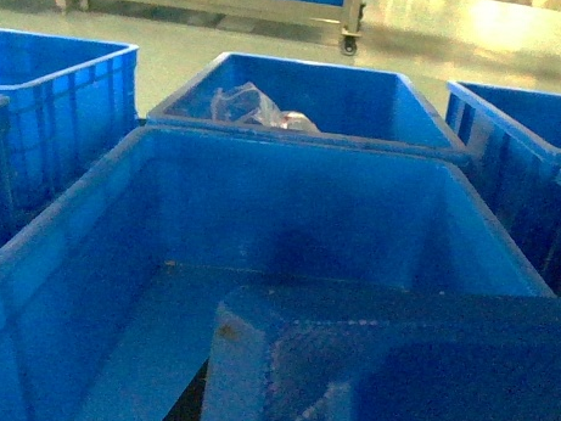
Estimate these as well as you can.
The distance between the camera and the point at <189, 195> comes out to 0.524 metres.
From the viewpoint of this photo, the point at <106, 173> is 0.391 metres away.
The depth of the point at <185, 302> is 0.498 metres.
